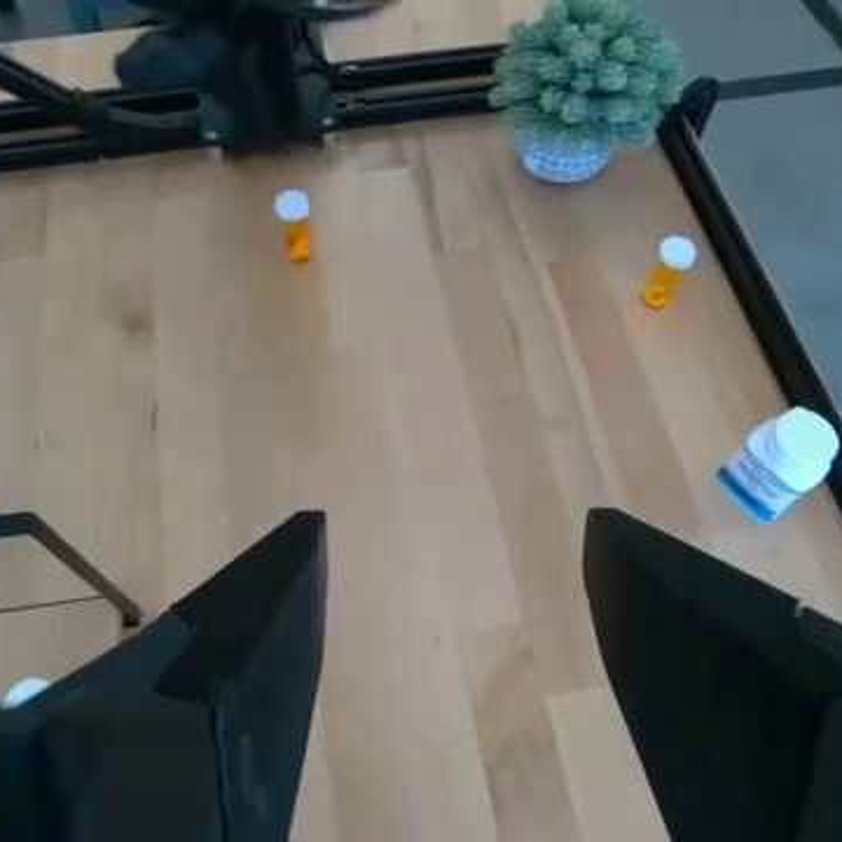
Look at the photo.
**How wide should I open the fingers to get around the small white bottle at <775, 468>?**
48 mm.

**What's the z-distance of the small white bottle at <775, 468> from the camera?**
486 mm.

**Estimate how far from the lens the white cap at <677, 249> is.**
572 mm.

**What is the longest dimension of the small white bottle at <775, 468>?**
84 mm.

